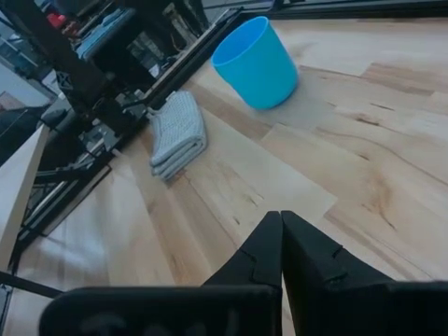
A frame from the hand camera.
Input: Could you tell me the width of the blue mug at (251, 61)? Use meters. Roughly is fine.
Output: About 0.08 meters
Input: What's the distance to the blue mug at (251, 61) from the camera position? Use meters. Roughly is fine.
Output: About 0.35 meters
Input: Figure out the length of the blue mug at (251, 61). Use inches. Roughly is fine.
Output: About 5 inches
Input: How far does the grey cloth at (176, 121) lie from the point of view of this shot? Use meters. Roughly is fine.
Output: About 0.53 meters
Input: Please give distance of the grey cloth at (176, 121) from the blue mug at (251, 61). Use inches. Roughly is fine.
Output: About 9 inches
